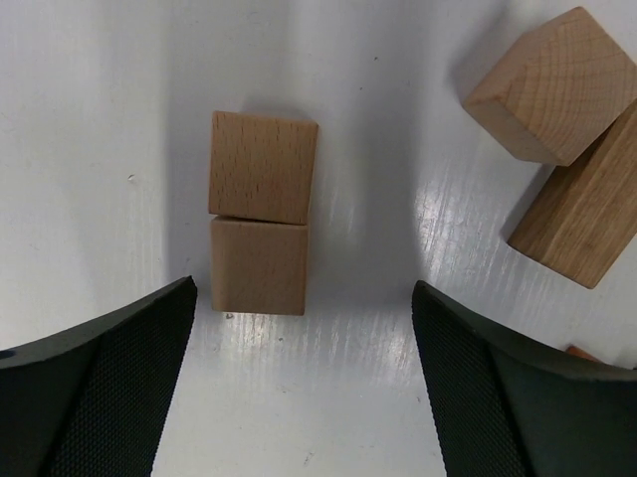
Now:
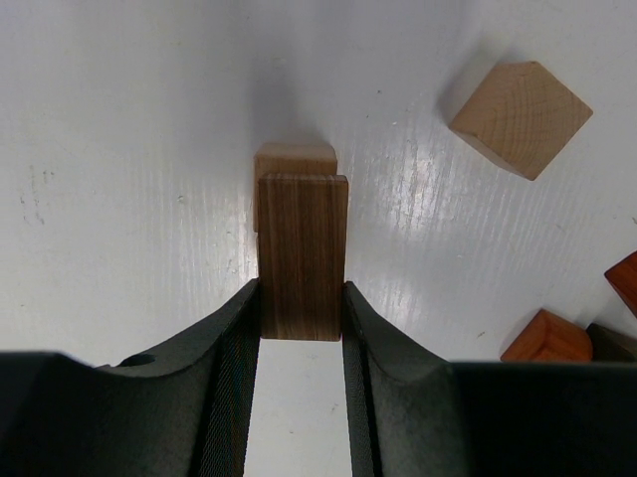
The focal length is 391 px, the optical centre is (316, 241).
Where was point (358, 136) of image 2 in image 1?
[350, 113]
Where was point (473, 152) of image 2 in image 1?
[490, 141]
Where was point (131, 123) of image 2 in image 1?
[78, 81]
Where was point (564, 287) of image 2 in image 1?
[603, 323]
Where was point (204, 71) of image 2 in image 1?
[168, 22]
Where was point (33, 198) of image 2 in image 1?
out of view
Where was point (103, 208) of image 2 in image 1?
[38, 184]
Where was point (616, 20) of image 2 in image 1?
out of view
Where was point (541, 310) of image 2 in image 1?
[573, 351]
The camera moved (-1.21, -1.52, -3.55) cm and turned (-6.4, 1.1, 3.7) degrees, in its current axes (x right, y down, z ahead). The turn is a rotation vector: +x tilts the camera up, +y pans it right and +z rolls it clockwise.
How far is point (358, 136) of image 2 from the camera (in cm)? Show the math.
Same point in image 1: (350, 113)
Lens distortion: small
With the camera's turn undone = (350, 113) rotated by (6.4, -1.1, -3.7) degrees = (334, 61)
Parallax in y = 61 - 136 = -75 px
Pixels from centre = 61 - 241 = -180 px
Depth = (focal length * move down - pixels from centre * move ahead) / parallax = (391 * (-1.52) - (-180) * (-3.55)) / (-75) = (-594.32 - 639) / (-75) = -1233.32 / (-75) = 16.4 cm
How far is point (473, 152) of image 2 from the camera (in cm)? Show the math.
Same point in image 1: (490, 141)
Lens distortion: small
With the camera's turn undone = (490, 141) rotated by (6.4, -1.1, -3.7) degrees = (479, 83)
Parallax in y = 83 - 152 = -69 px
Pixels from centre = 83 - 241 = -158 px
Depth = (focal length * move down - pixels from centre * move ahead) / parallax = (391 * (-1.52) - (-158) * (-3.55)) / (-69) = (-594.32 - 560.9) / (-69) = -1155.22 / (-69) = 16.7 cm
